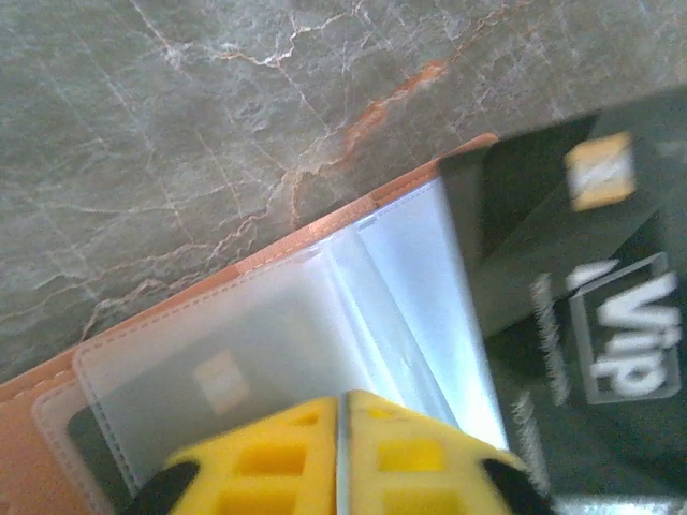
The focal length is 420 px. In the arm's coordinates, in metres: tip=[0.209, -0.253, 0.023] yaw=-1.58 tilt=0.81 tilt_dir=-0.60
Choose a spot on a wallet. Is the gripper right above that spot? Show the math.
Wallet: at (356, 300)
Going straight down, the gripper lands at: (318, 407)
Error right in the image ≈ 0.011 m
Error up in the image ≈ 0.026 m
Image right, in the arm's axes = (cos(yaw), sin(yaw)) = (cos(-1.58), sin(-1.58)) = (-0.009, -1.000)
Image up, in the arm's axes = (-sin(yaw), cos(yaw)) = (1.000, -0.009)
Move = error right × image right + error up × image up = 0.011 × (-0.009, -1.000) + 0.026 × (1.000, -0.009) = (0.026, -0.011) m
Goal = tip + move = (0.209, -0.253) + (0.026, -0.011) = (0.235, -0.264) m
Length of the move = √(0.026² + (-0.011)²) = 0.028 m
Lined up (within 0.02 m)? 0.028 ≥ 0.02, so no
